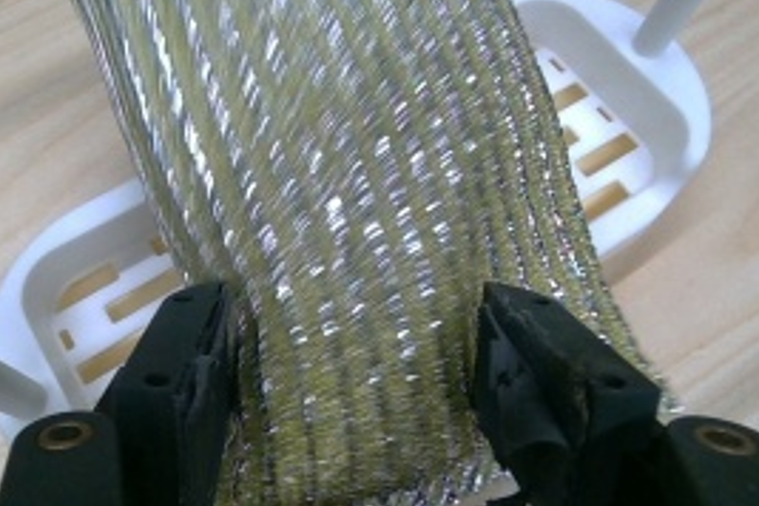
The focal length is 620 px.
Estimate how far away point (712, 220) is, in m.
0.16
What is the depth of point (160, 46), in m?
0.11
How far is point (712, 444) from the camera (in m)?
0.06
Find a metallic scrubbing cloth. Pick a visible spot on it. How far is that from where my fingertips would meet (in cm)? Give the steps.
Where the fingertips would meet: pixel (354, 342), depth ≈ 11.4 cm
Metallic scrubbing cloth: pixel (368, 203), depth ≈ 10.1 cm
Forward = object depth − fingertip depth = 10.1 − 11.4 = -1.3 cm
Right of the fingertips ≈ 0.1 cm
Down from the fingertips ≈ -2.4 cm
Distance = √(forward² + right² + down²) = √((-1.3)² + 0.1² + (-2.4)²) = 2.7 cm
